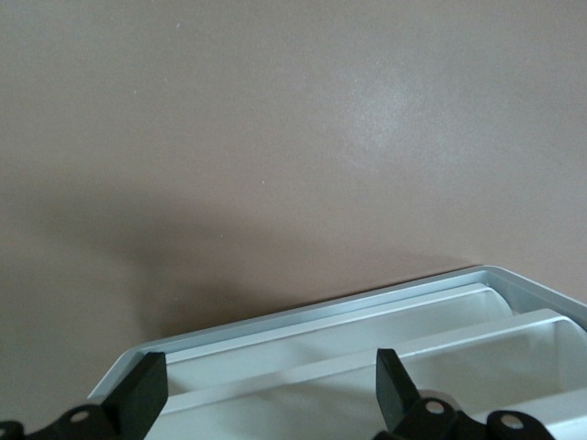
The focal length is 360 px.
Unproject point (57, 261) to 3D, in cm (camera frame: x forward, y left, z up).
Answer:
(25.7, 17.4, -2.8)

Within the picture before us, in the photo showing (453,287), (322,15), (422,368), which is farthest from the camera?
(453,287)

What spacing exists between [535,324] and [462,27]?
19.7 centimetres

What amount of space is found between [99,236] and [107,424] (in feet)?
0.62

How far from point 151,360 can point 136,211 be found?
0.14 metres

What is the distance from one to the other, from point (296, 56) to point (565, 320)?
223mm

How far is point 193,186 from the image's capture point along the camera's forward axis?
252 millimetres

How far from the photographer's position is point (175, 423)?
177 mm

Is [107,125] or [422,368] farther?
[107,125]

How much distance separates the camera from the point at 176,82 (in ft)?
0.78

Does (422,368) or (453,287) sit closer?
(422,368)

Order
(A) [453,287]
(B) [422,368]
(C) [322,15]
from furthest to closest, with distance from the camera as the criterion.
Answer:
(A) [453,287], (C) [322,15], (B) [422,368]

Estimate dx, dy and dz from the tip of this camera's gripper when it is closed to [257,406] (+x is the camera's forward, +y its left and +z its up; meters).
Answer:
(0.013, 0.009, -0.029)

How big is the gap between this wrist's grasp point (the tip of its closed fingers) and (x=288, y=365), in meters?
0.08

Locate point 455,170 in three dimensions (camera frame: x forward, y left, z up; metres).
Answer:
(0.260, -0.117, 0.040)

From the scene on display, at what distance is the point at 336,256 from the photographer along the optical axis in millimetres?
267

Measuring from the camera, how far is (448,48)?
244 millimetres

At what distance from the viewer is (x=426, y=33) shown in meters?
0.24

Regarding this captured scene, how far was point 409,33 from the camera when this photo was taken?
24.1cm

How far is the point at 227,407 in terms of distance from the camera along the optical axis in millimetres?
178

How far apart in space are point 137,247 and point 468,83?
265mm

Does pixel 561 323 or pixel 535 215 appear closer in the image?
pixel 561 323

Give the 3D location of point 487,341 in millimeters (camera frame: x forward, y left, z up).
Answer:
(183, -99, -61)

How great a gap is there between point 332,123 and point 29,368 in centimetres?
29.5

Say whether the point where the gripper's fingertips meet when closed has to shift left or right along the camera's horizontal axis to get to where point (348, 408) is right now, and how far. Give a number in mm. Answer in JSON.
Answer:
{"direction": "right", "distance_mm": 37}

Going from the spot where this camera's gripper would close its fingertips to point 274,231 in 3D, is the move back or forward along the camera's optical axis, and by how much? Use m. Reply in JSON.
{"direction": "forward", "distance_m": 0.097}

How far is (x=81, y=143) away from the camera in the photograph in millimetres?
243
